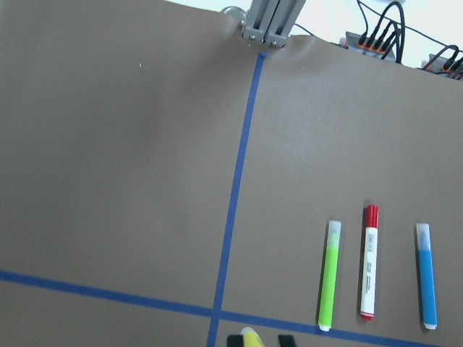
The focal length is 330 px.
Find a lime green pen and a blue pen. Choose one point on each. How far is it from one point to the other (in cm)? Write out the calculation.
Lime green pen: at (327, 301), depth: about 41.6 cm
Blue pen: at (427, 277), depth: about 44.2 cm
Gap across the image: about 14.2 cm
Depth gap = 44.2 - 41.6 = 2.6 cm
Distance = sqrt(gap across the image^2 + depth gap^2) = sqrt(14.2^2 + 2.6^2) = 14.4 cm
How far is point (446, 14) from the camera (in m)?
0.706
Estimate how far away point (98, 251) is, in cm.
39.9
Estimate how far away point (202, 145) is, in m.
0.449
